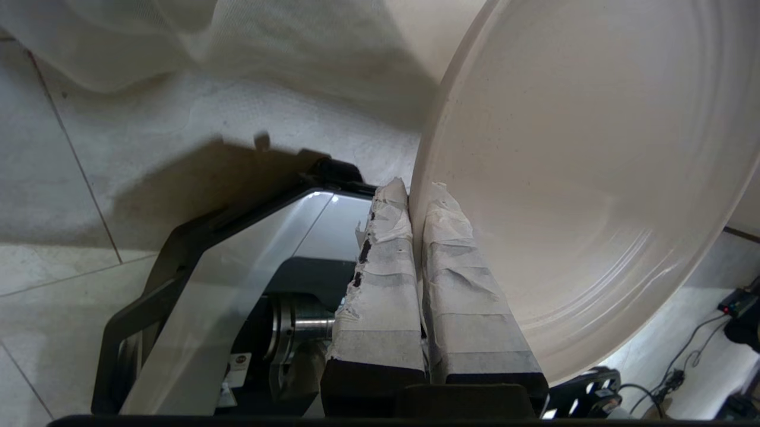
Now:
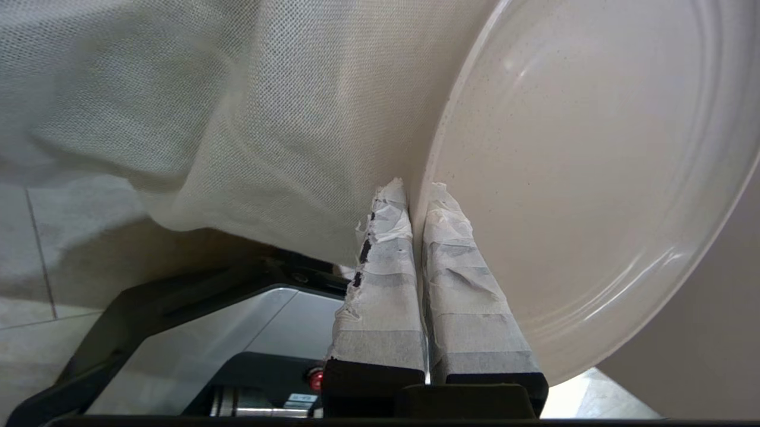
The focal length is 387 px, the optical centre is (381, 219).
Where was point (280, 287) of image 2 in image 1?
[316, 191]
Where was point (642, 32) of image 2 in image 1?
out of view
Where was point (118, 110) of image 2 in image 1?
out of view
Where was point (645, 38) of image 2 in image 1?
out of view
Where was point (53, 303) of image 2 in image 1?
[116, 249]
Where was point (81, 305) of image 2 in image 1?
[140, 248]
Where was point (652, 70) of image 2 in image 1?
out of view
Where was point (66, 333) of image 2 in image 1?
[133, 275]
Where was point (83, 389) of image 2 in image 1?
[159, 303]
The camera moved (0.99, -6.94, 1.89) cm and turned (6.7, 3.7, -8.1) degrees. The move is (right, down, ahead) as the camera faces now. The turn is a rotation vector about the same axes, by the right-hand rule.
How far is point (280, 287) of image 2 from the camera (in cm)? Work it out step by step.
Match in image 1: (316, 191)
Lens distortion: small
Corrected for the turn = (316, 191) rotated by (-6.7, -3.7, 8.1) degrees = (292, 225)
Disparity in y = 225 − 287 = -62 px
Pixels from centre = 225 − 219 = 6 px
Depth = (focal length × move down − pixels from centre × move ahead) / disparity = (387 × (-6.94) − 6 × 1.89) / (-62) = (-2685.78 − 11.34) / (-62) = -2697.12 / (-62) = 43.5 cm
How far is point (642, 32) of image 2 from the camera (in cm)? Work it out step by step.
Match in image 1: out of view, so can't triangulate
Estimated depth ≈ 16.6 cm
